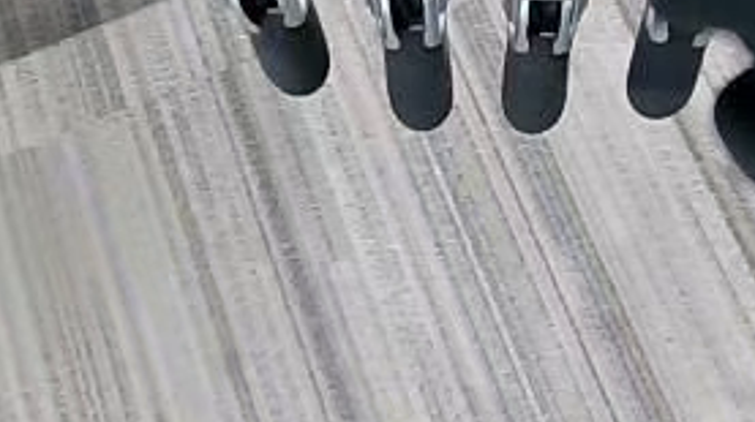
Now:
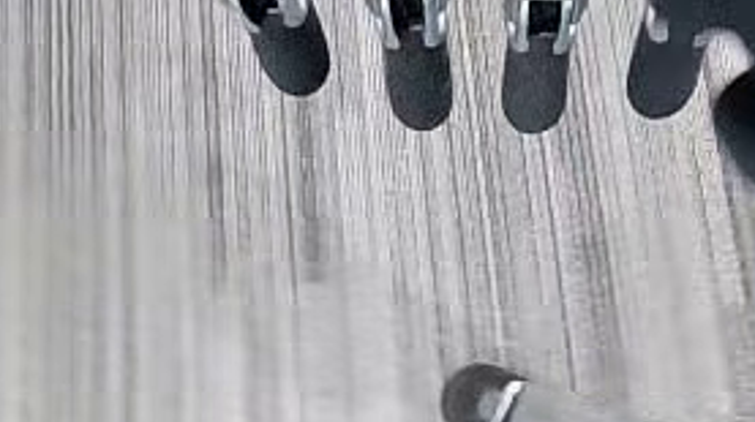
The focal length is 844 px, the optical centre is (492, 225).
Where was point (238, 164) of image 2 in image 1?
[254, 345]
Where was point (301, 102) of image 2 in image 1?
[296, 265]
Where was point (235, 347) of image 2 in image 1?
out of view
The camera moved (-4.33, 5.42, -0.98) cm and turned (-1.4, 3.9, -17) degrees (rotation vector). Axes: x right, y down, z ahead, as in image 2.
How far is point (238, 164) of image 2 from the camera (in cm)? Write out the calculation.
Match in image 1: (254, 345)
Lens distortion: small
Without the rotation = (254, 345) rotated by (1.4, -3.9, 17) degrees = (170, 242)
Disparity in y = 242 - 164 = 78 px
Pixels from centre = 242 - 225 = 17 px
Depth = (focal length * move down - pixels from centre * move ahead) / disparity = (844 * 5.42 - 17 * (-0.98)) / 78 = (4574.48 - (-16.66)) / 78 = 4591.14 / 78 = 58.9 cm
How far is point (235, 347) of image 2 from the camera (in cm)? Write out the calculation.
Match in image 1: out of view, so can't triangulate
Depth ~ 55.5 cm
